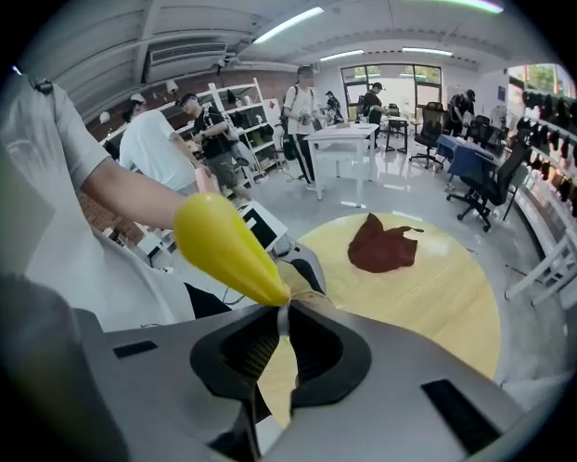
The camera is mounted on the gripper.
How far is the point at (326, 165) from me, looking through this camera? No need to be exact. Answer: 244 cm.
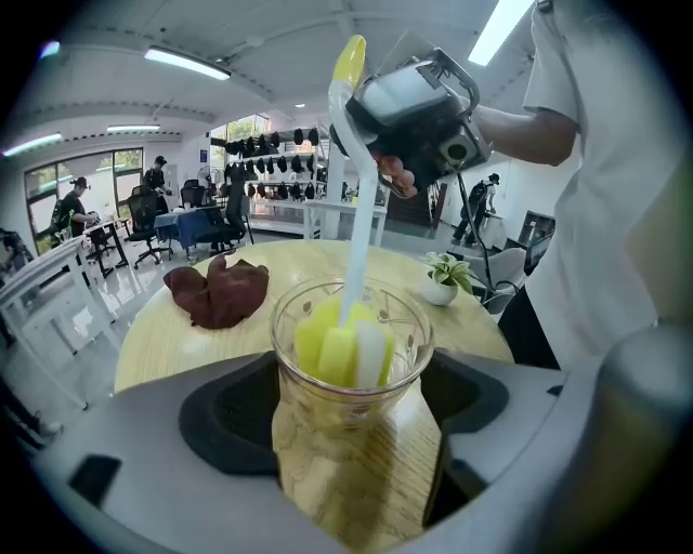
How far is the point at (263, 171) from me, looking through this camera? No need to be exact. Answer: 242 cm.
